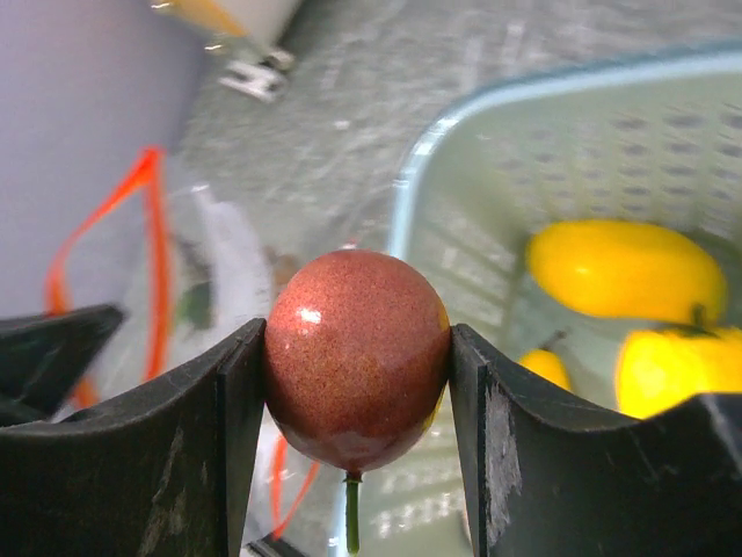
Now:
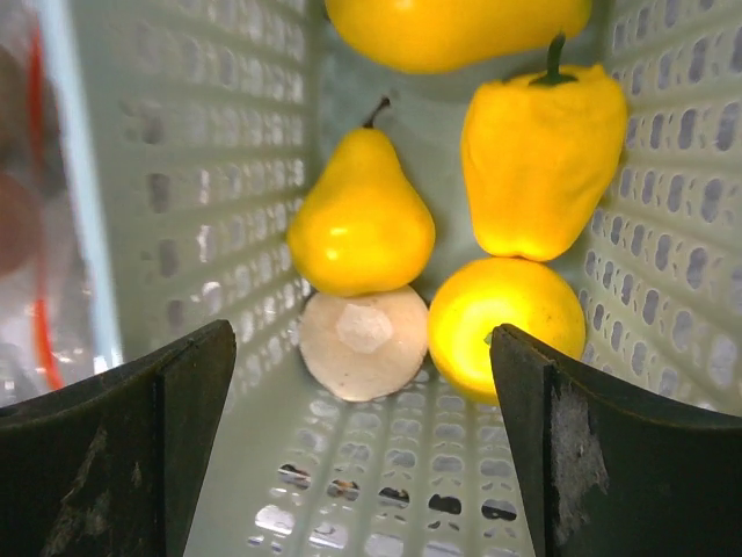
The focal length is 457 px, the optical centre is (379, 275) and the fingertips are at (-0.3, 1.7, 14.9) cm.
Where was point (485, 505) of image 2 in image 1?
out of view
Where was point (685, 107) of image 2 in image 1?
out of view
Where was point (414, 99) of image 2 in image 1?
[583, 336]
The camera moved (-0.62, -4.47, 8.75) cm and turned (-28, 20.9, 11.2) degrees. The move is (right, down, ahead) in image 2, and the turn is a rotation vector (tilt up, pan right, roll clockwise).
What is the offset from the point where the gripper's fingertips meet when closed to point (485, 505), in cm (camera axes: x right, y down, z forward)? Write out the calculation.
In image 1: out of view, so can't triangulate
Depth ≈ 18.3 cm
Right of the camera = (x - centre x) × depth / focal length = (485 - 379) × 18.3 / 457 = 4.2 cm
Down from the camera = (y - centre y) × depth / focal length = (505 - 275) × 18.3 / 457 = 9.2 cm
From the fingertips = (right, down, depth) - fingertips = (4.2, 9.2, 18.3) - (-0.3, 1.7, 14.9) = (4.5, 7.5, 3.4) cm
Would closing now pinch that exact spot? no
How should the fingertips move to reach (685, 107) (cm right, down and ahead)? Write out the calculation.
In image 1: out of view, so can't triangulate
Depth ≈ 15.4 cm
Right of the camera ≈ 10.5 cm
Down from the camera ≈ -5.7 cm
From the fingertips = (right, down, depth) - fingertips = (10.5, -5.7, 15.4) - (-0.3, 1.7, 14.9) = (10.8, -7.4, 0.5) cm
Would closing now pinch that exact spot? no
